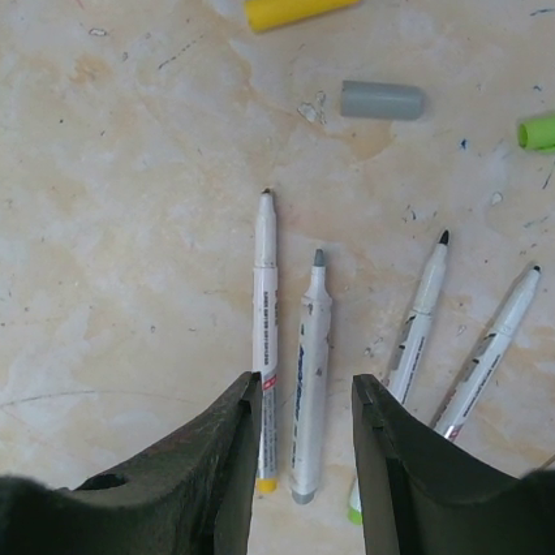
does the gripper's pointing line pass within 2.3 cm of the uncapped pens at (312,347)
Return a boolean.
false
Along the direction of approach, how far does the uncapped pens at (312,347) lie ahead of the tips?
I'd say 4.3 cm.
